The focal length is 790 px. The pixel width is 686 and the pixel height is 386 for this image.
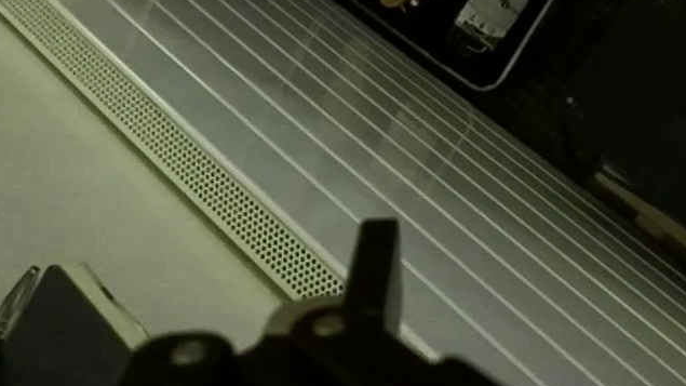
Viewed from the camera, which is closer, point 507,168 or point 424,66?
point 507,168

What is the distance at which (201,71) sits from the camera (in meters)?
0.682

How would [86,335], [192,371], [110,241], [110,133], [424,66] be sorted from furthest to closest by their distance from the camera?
[424,66]
[110,133]
[110,241]
[86,335]
[192,371]

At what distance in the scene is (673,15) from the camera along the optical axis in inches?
33.15

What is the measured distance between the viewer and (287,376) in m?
0.115

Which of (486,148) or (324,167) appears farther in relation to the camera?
(486,148)

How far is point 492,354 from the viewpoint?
504mm

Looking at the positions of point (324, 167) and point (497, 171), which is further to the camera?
point (497, 171)

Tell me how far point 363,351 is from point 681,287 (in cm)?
97.0

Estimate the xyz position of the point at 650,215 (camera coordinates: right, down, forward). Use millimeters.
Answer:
(472, 36, 1166)

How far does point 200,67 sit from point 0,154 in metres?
0.216

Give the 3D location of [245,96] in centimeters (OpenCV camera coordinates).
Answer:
(-8.0, -8.2, 68.8)

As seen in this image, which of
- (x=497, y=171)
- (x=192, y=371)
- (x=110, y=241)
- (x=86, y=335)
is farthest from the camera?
(x=497, y=171)

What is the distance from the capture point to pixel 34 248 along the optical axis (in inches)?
17.66

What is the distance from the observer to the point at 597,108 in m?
0.892

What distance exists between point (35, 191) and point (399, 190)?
11.75 inches

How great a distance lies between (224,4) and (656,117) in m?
0.510

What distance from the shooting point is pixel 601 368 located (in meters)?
0.583

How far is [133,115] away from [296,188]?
128 millimetres

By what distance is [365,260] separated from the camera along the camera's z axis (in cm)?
13.9

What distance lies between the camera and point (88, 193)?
1.732 feet

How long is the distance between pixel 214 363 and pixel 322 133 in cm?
61.5

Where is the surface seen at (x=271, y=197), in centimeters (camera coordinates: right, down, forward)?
(-4.5, 0.3, 53.6)
